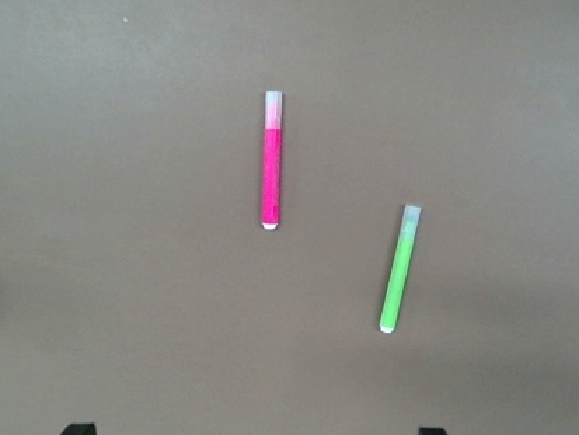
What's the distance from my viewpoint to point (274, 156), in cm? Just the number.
52.9
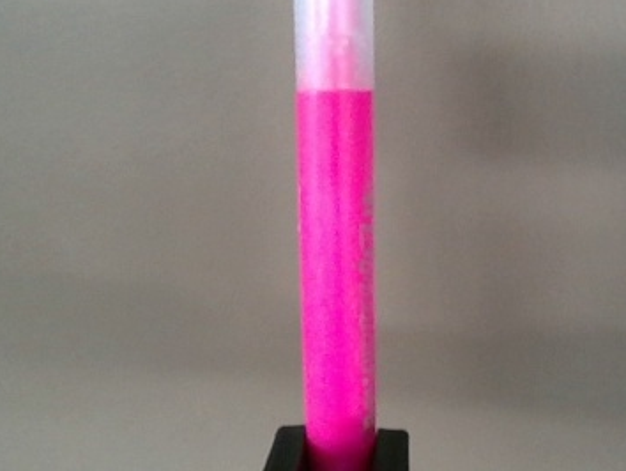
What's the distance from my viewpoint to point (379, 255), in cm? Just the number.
21.6
